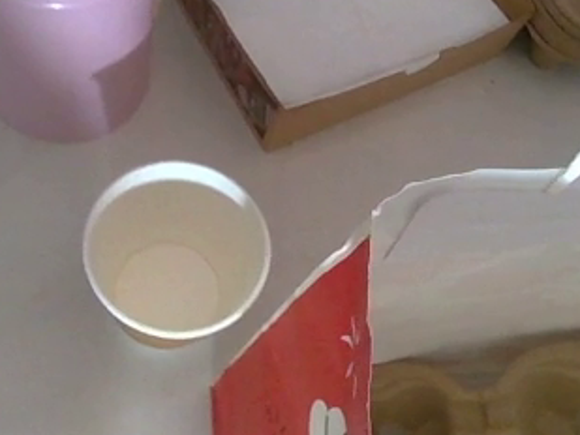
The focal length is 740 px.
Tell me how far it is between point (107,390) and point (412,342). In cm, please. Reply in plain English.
The direct distance between point (107,390) and point (412,342) works out to 16.8 centimeters.

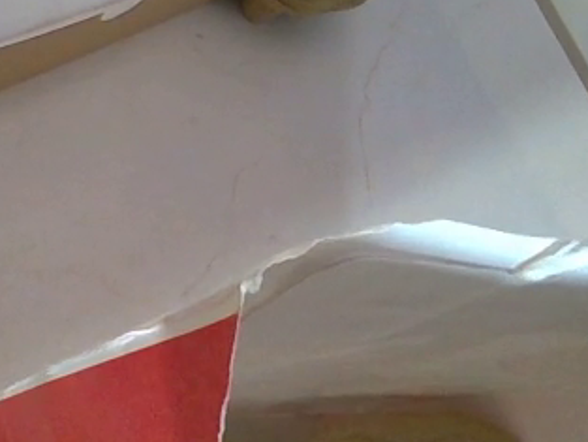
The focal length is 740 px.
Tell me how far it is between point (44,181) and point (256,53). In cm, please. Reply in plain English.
The direct distance between point (44,181) and point (256,53) works out to 17.7 centimeters.

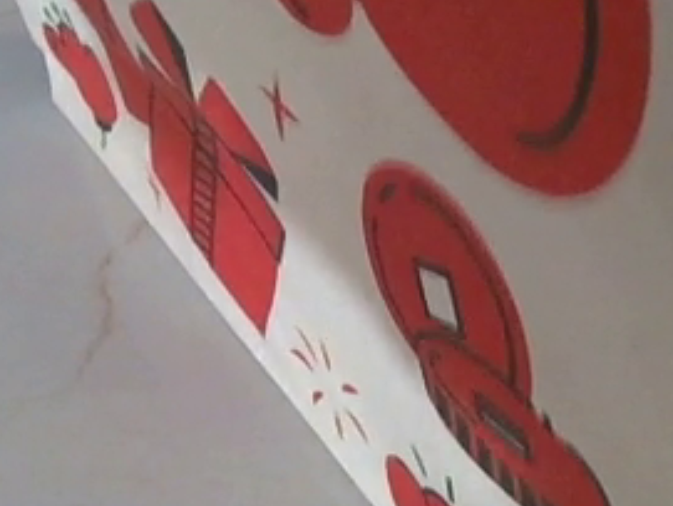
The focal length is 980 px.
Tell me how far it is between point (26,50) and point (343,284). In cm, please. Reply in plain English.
The direct distance between point (26,50) and point (343,284) works out to 18.4 centimeters.

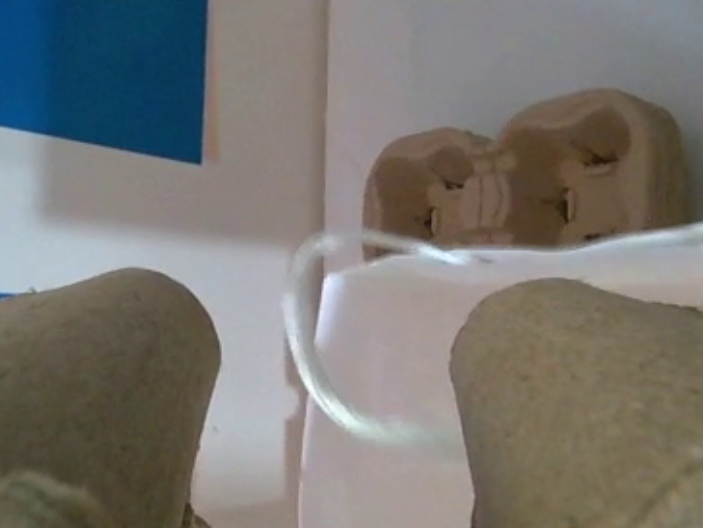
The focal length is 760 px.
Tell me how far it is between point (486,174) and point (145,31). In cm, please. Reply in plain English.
The direct distance between point (486,174) and point (145,31) works out to 33.8 centimeters.

